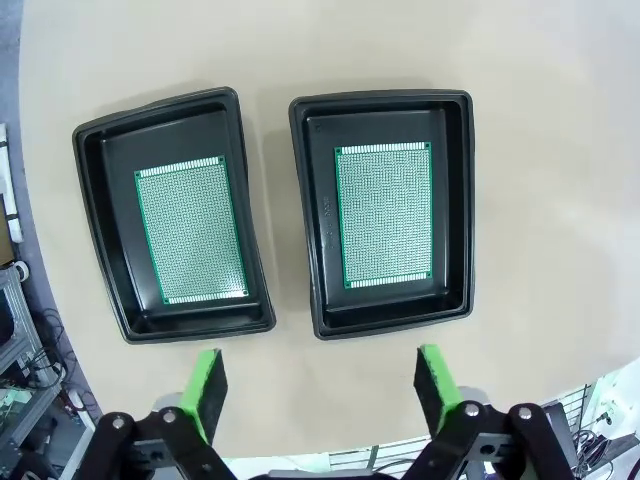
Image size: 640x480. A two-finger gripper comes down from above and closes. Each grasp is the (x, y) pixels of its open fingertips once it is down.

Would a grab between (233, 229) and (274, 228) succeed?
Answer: Yes

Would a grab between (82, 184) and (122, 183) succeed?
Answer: Yes

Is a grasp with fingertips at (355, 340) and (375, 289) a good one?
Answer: Yes

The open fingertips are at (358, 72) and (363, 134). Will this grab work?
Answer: Yes

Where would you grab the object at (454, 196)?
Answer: [[290, 225], [332, 221]]

